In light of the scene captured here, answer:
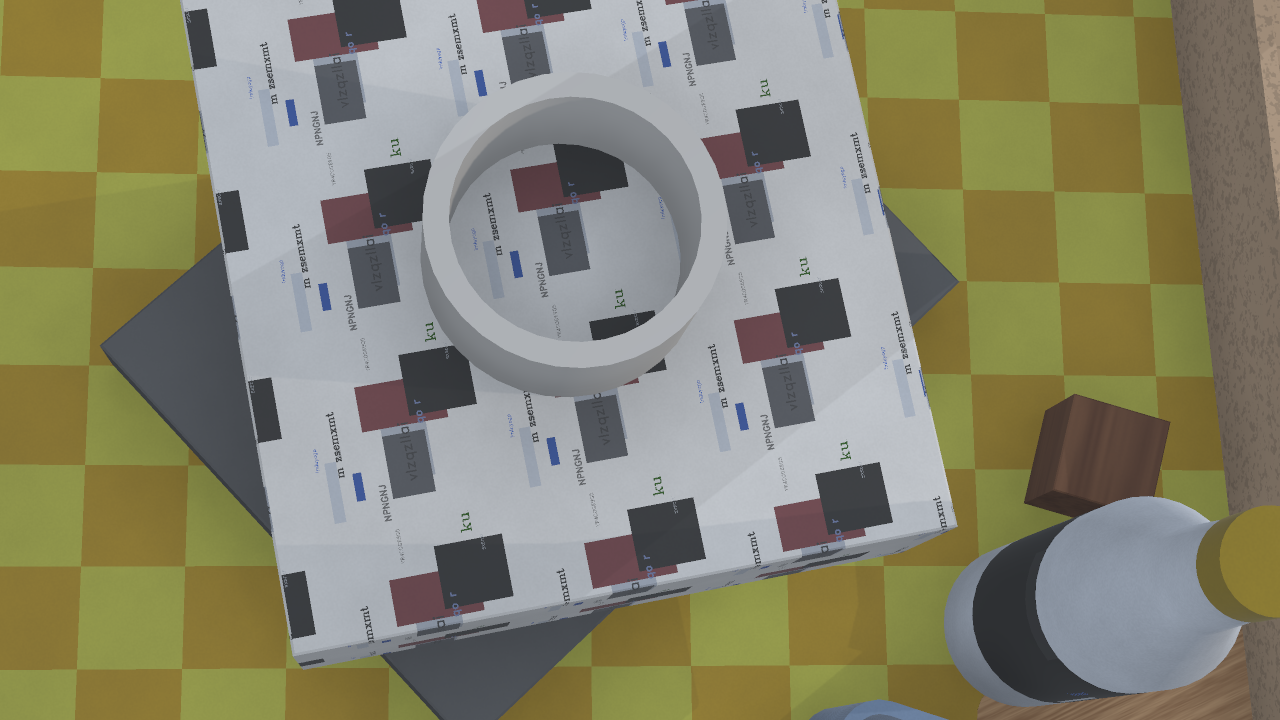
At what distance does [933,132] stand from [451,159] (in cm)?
25.7

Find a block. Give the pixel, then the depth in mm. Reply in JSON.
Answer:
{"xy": [1094, 456], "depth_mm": 764}

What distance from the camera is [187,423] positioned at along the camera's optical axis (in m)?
0.732

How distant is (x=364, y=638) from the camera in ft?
2.124

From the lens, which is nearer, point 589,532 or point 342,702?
point 589,532

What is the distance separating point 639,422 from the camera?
0.670 metres

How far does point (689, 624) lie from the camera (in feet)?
2.534

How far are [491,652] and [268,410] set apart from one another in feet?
0.420

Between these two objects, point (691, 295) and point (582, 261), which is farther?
point (582, 261)

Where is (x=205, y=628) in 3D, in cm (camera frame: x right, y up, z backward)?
(-15.5, -9.6, -75.3)

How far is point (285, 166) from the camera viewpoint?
67.4cm

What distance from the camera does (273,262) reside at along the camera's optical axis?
0.667 m

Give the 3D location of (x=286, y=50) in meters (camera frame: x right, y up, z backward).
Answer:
(-0.114, 0.100, -0.682)

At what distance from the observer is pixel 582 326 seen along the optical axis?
67.5 centimetres

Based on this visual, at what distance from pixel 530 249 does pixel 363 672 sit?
17.9cm

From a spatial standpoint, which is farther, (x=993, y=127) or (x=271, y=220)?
(x=993, y=127)

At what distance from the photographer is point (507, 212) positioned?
67.9cm
